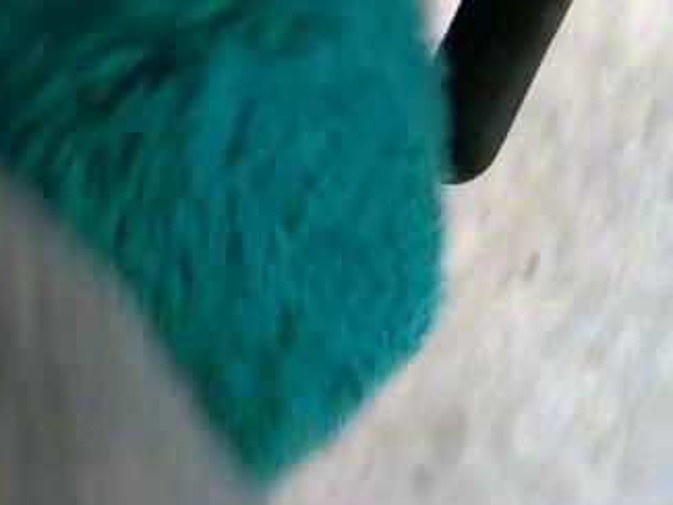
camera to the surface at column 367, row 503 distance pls about 19.1 inches
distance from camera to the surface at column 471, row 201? about 20.2 inches
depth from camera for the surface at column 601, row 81 about 21.1 inches
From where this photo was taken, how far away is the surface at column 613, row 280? about 21.1 inches
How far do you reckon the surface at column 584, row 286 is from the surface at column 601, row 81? about 5.1 inches
